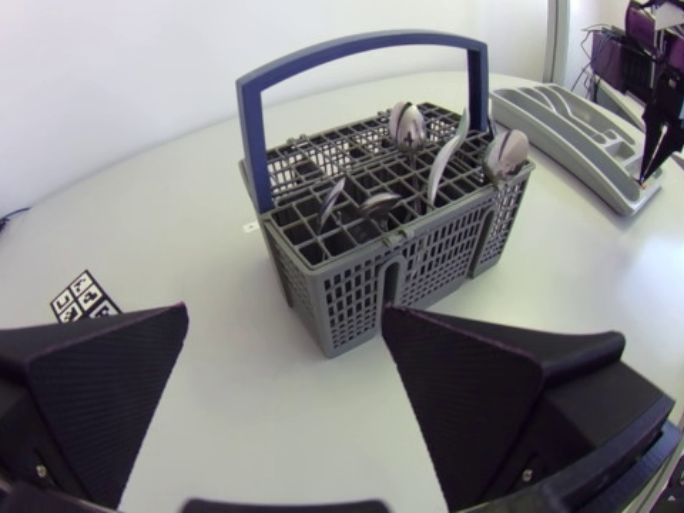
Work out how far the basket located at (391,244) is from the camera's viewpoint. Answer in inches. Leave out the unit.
7.1

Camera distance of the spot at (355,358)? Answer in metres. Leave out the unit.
0.261

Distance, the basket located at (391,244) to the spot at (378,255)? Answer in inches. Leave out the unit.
0.6

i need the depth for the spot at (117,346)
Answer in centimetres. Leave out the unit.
5.9

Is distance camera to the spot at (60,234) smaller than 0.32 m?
no

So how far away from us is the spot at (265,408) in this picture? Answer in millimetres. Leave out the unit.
233

